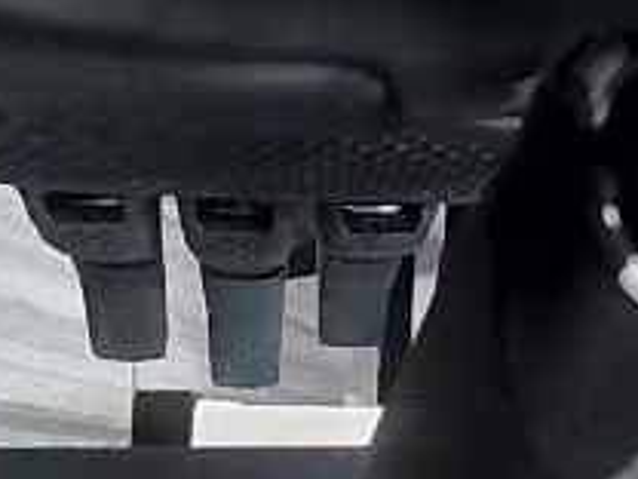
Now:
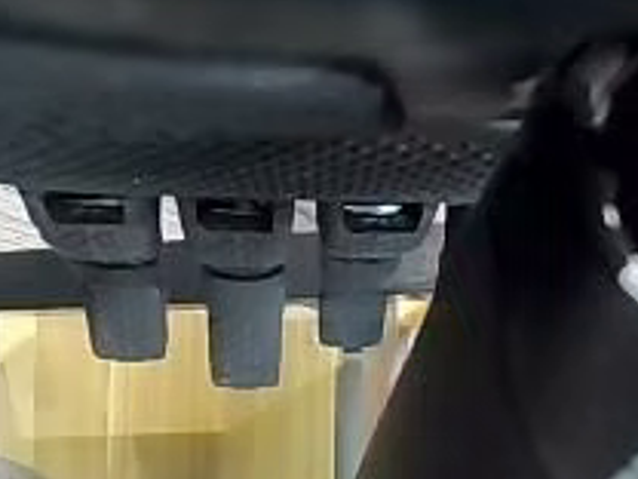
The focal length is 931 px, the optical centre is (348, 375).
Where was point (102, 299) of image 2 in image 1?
on the gripper
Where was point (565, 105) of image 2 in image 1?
on the gripper
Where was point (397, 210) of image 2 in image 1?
on the gripper
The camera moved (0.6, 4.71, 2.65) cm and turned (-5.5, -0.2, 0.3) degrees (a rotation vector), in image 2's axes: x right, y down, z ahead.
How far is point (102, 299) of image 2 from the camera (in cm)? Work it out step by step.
Same point in image 1: it moves with the camera, so can't triangulate
Depth by eye ≈ 15.4 cm
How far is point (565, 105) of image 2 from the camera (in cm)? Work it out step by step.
Same point in image 1: it moves with the camera, so can't triangulate
Depth by eye ≈ 7.6 cm
